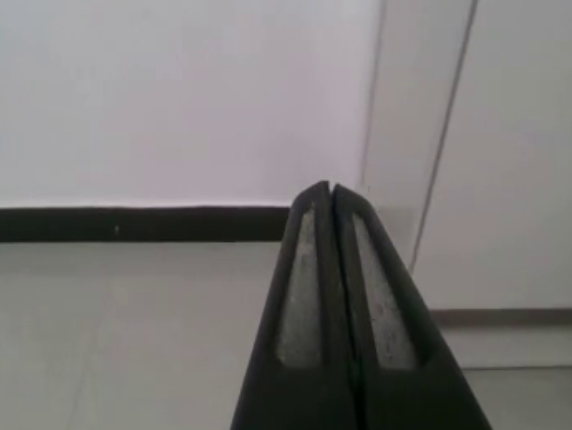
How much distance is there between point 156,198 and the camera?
0.921 meters

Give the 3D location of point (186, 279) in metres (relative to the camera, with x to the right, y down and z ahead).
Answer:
(-0.172, 0.110, 0.919)

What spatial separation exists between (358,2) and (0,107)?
547 mm

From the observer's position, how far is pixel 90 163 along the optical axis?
874 millimetres

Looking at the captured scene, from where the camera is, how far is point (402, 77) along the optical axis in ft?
2.147

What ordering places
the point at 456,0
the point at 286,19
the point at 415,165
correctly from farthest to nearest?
the point at 286,19
the point at 415,165
the point at 456,0

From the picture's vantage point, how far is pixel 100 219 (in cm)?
92.6

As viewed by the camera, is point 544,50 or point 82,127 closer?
point 544,50

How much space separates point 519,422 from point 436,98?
523mm

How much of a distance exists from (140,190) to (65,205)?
0.432 ft

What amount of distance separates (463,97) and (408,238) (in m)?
0.185

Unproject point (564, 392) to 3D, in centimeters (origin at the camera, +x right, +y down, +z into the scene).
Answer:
(42.7, 27.3, 81.9)

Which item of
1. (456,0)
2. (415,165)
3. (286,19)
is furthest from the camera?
(286,19)

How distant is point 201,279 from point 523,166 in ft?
1.800

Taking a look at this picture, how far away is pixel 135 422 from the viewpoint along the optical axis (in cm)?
74.2

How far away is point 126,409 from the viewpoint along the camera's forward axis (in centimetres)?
75.5

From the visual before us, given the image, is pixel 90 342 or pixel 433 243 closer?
pixel 433 243

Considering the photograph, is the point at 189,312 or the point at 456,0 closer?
the point at 456,0

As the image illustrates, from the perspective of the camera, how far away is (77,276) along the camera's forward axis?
912 mm

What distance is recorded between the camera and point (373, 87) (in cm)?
81.1

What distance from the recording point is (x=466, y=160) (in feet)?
1.873

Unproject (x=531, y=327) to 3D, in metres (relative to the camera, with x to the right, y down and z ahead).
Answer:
(0.389, 0.179, 0.852)

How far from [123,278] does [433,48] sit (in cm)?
62.8
